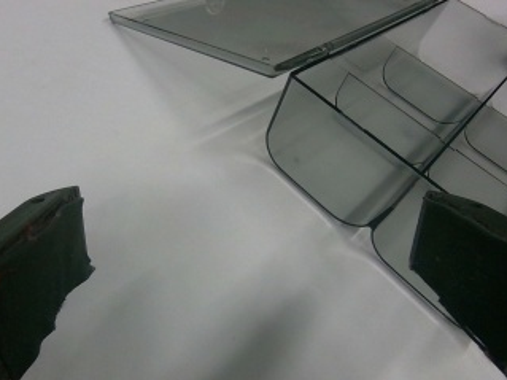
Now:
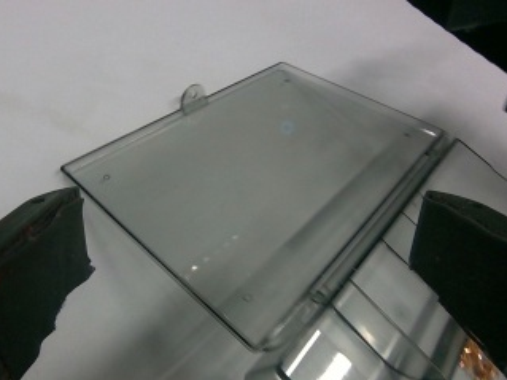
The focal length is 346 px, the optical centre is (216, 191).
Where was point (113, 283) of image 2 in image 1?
[155, 86]
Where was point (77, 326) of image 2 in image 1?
[127, 106]
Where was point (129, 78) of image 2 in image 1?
out of view
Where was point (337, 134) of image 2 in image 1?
[344, 23]
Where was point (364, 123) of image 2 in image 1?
[369, 19]
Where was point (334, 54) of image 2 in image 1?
out of view
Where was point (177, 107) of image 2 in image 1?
out of view
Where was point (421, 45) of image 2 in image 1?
out of view
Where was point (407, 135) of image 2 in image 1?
hidden
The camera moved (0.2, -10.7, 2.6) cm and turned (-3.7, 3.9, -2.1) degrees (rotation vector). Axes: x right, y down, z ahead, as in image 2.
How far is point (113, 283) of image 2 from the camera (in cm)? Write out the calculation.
Same point in image 1: (155, 86)
Lens distortion: small
With the camera's turn undone = (155, 86) rotated by (3.7, -3.9, 2.1) degrees = (133, 57)
Parallax in y = 57 - 283 = -226 px
Pixels from centre = 57 - 191 = -134 px
Depth = (focal length · move down - pixels from centre · move ahead) / parallax = (346 · (-10.7) - (-134) · 2.6) / (-226) = (-3702.2 - (-348.4)) / (-226) = -3353.8 / (-226) = 14.8 cm
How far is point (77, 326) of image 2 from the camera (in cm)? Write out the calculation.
Same point in image 1: (127, 106)
Lens distortion: small
With the camera's turn undone = (127, 106) rotated by (3.7, -3.9, 2.1) degrees = (103, 76)
Parallax in y = 76 - 326 = -250 px
Pixels from centre = 76 - 191 = -115 px
Depth = (focal length · move down - pixels from centre · move ahead) / parallax = (346 · (-10.7) - (-115) · 2.6) / (-250) = (-3702.2 - (-299)) / (-250) = -3403.2 / (-250) = 13.6 cm
